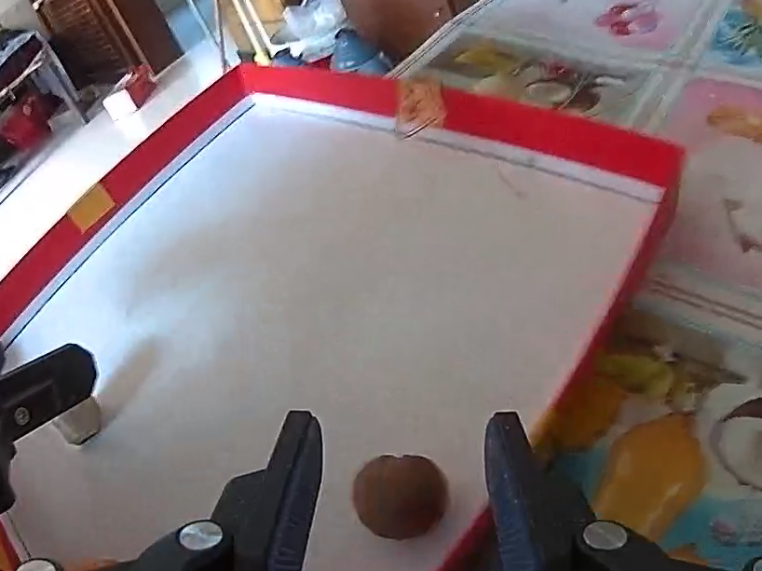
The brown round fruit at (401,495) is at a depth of 13.7 cm.
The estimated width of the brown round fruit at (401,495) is 2.5 cm.
